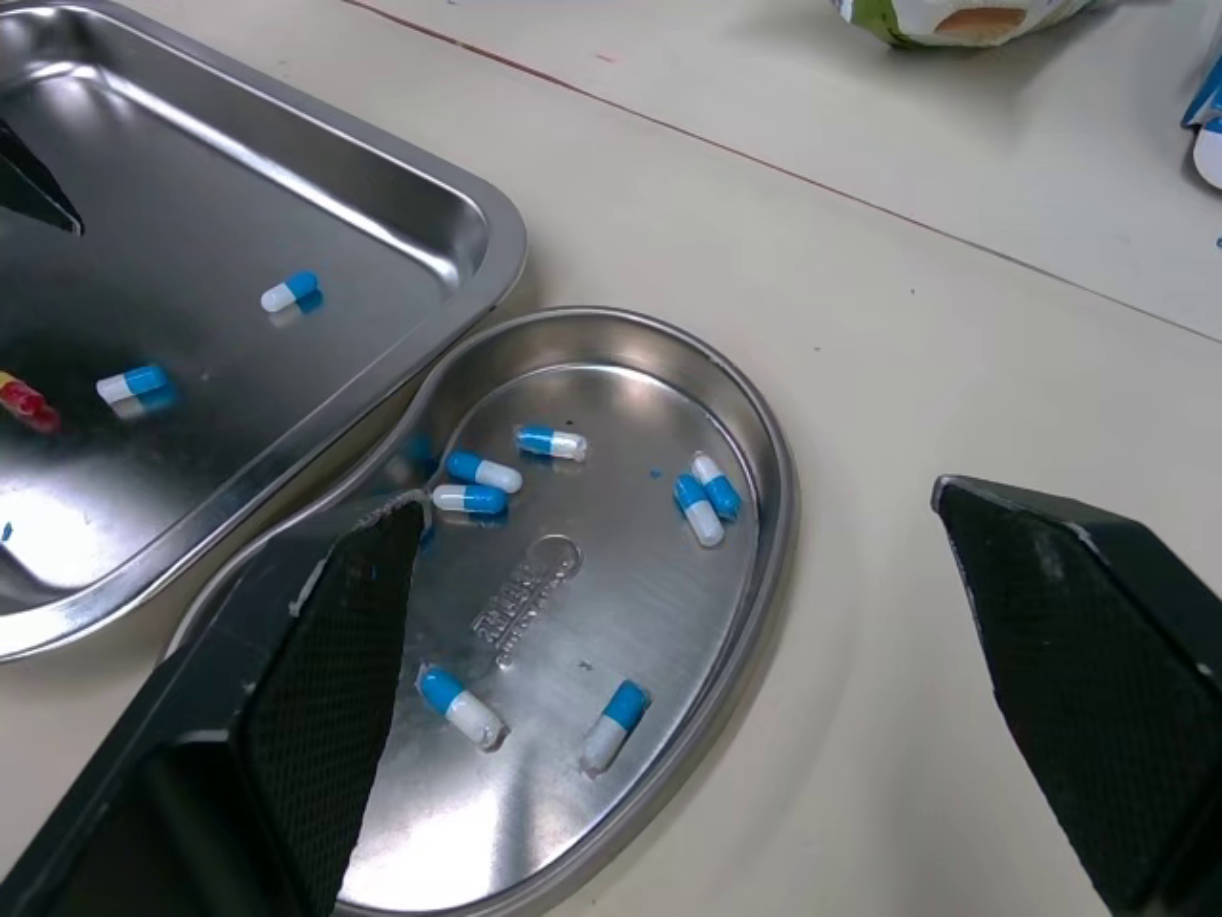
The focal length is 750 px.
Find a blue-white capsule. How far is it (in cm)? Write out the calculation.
Location: (631, 702)
Edges: (585, 771), (639, 687)
Size in pixels = √((639 - 585)² + (771 - 687)²) = 100 px
Real size ≈ 2.2 cm
Depth = focal length × real size / size in pixels = 750 × 2.2 / 100 = 16.5 cm
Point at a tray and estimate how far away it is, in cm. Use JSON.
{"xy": [472, 831], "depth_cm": 15.9}
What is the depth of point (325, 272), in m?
0.265
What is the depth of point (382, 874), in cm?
15.3
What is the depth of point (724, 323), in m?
0.246
